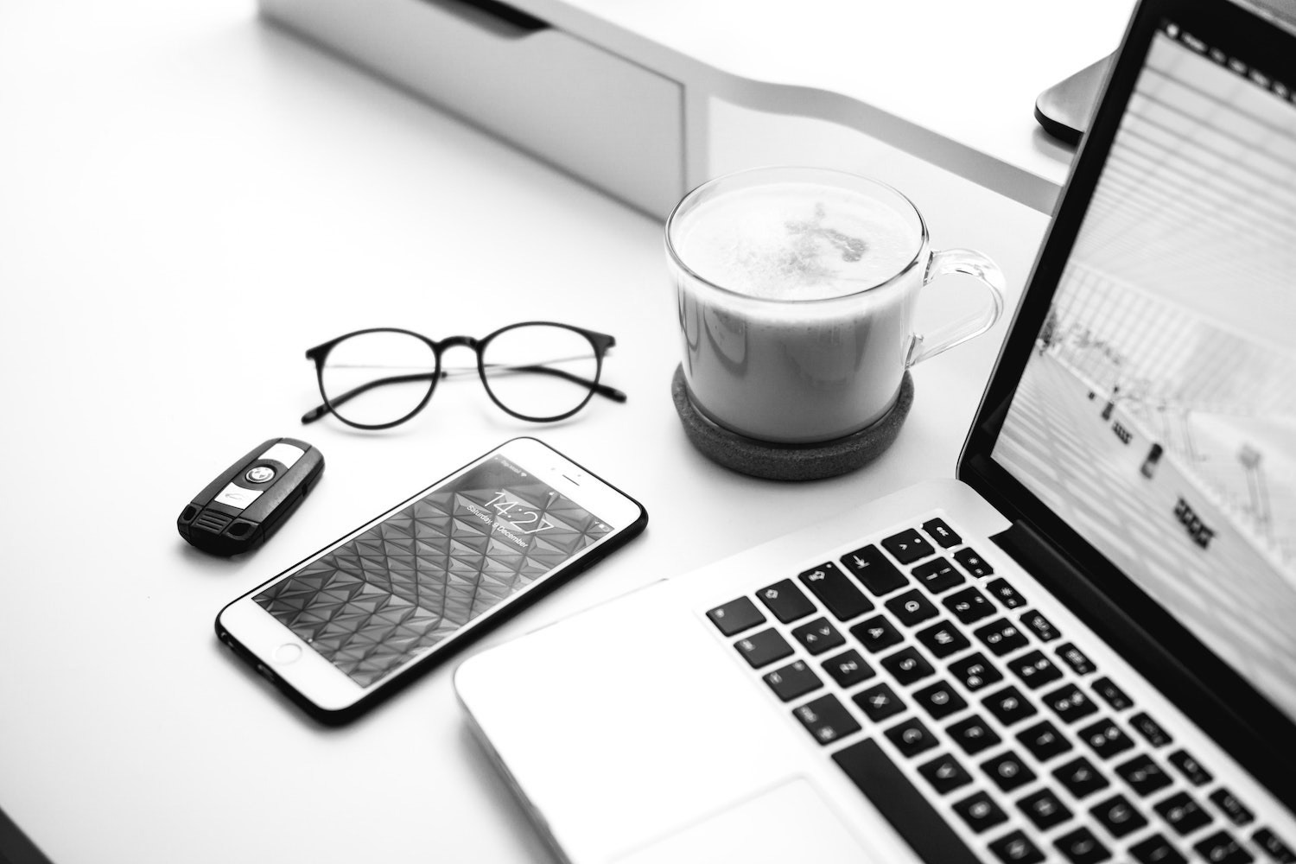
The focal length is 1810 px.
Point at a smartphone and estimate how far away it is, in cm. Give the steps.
Location: (427, 578)
Opposite edges: (256, 667), (609, 485)
Apparent span = sqrt((609 - 256)**2 + (667 - 485)**2) = 397 px
True span ~ 13.4 cm
Distance from the camera = focal length * true span / apparent span = 1810 * 13.4 / 397 = 61.1 cm
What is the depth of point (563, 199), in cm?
79.7
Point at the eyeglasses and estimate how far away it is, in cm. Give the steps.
Location: (502, 368)
Opposite edges: (320, 378), (600, 365)
Apparent span = sqrt((600 - 320)**2 + (378 - 365)**2) = 280 px
True span ~ 10.8 cm
Distance from the camera = focal length * true span / apparent span = 1810 * 10.8 / 280 = 69.8 cm
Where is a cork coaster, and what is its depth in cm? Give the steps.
Location: (790, 454)
Opposite edges: (689, 439), (891, 444)
Apparent span = sqrt((891 - 689)**2 + (444 - 439)**2) = 202 px
True span ~ 7.1 cm
Distance from the camera = focal length * true span / apparent span = 1810 * 7.1 / 202 = 63.6 cm
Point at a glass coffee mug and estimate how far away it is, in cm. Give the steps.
Location: (806, 300)
Opposite edges: (679, 302), (1000, 295)
Apparent span = sqrt((1000 - 679)**2 + (302 - 295)**2) = 321 px
True span ~ 11.0 cm
Distance from the camera = focal length * true span / apparent span = 1810 * 11.0 / 321 = 62.0 cm
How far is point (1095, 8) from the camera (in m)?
0.77
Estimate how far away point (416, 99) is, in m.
0.89
